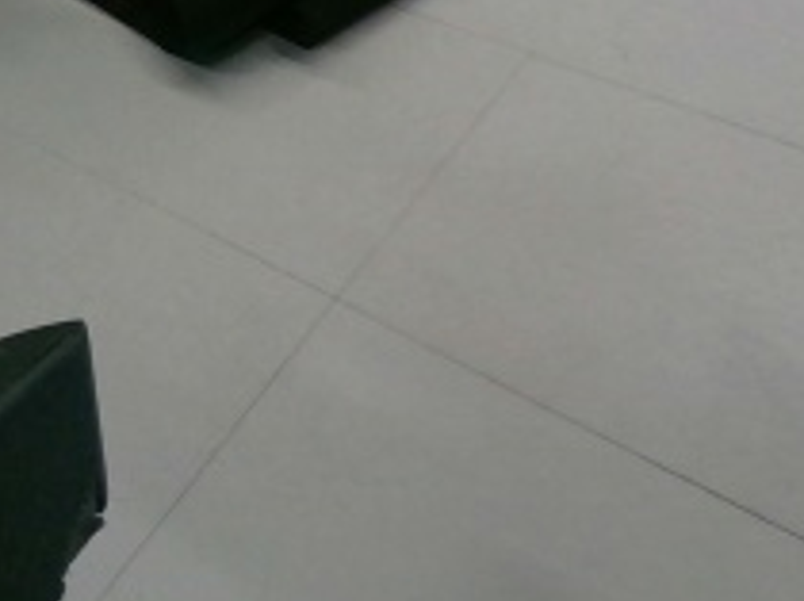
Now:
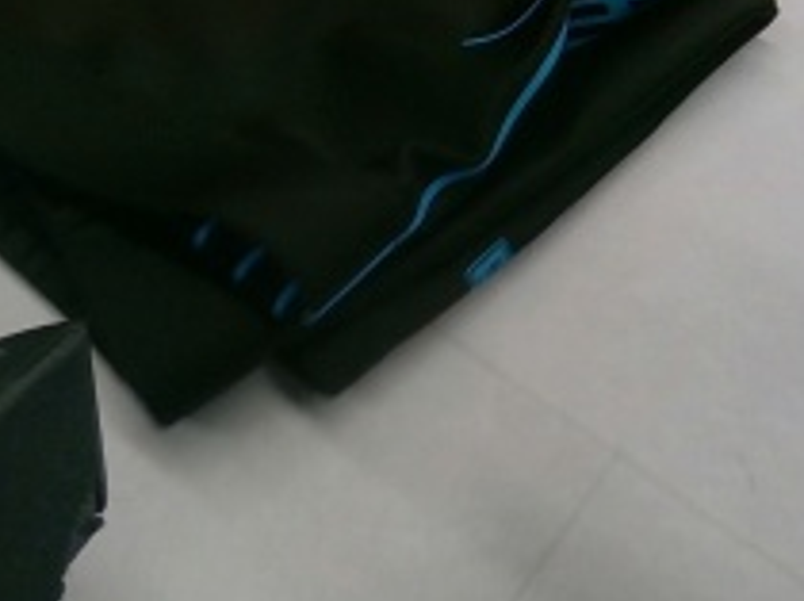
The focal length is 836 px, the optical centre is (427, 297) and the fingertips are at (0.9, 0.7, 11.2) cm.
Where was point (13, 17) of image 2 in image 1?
out of view
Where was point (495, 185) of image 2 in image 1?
out of view
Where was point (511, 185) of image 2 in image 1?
out of view
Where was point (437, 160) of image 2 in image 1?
out of view
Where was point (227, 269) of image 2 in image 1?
out of view
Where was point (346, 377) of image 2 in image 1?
[320, 35]
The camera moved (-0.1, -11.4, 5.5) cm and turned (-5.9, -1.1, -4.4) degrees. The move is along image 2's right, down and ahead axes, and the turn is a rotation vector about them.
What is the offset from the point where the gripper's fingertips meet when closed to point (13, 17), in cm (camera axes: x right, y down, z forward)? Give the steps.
In image 1: out of view, so can't triangulate
Estimated depth: about 17.7 cm
Right of the camera: about -8.9 cm
Down from the camera: about -6.0 cm
Offset = (right, down, depth) - fingertips = (-8.9, -6.0, 17.7) - (0.9, 0.7, 11.2) = (-9.8, -6.7, 6.5) cm
Between the fingers? no
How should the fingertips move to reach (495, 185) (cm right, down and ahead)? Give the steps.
In image 1: out of view, so can't triangulate
Estimated depth: about 17.0 cm
Right of the camera = (x - centre x) * depth / focal length = (495 - 427) * 17.0 / 836 = 1.4 cm
Down from the camera = (y - centre y) * depth / focal length = (185 - 297) * 17.0 / 836 = -2.3 cm
Offset = (right, down, depth) - fingertips = (1.4, -2.3, 17.0) - (0.9, 0.7, 11.2) = (0.5, -3.0, 5.8) cm
Between the fingers? no
